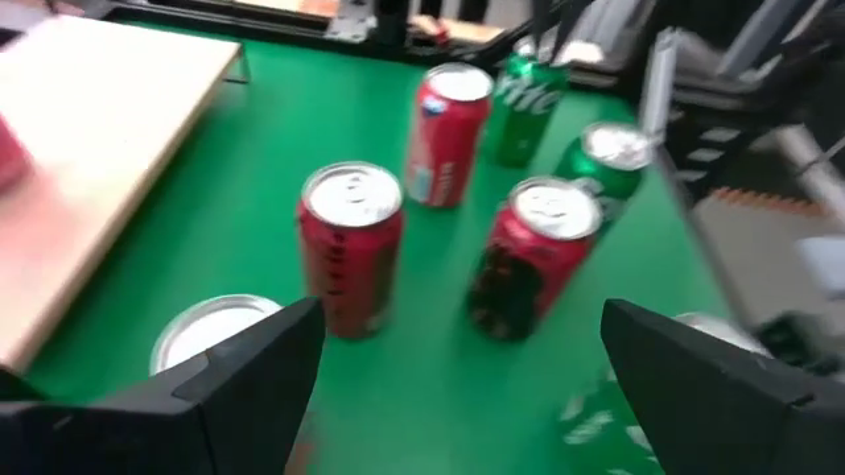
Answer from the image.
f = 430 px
With the gripper opened to 12 cm, will the red can fit between the fingers? (yes/no)
yes
What's the depth of the red can in this frame?
Looks like 24.6 cm.
